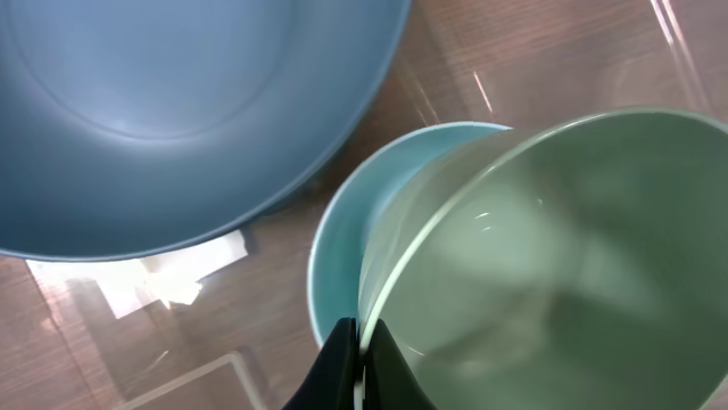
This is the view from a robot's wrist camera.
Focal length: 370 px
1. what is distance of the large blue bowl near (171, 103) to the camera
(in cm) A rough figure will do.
16 centimetres
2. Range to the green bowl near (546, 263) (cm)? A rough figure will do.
14 centimetres
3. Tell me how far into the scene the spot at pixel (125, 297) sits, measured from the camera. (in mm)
180 millimetres
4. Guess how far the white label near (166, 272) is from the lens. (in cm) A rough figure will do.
18 centimetres
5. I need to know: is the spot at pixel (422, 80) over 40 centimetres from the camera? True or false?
false
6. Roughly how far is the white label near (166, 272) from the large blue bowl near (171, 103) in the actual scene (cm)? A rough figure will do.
8 centimetres
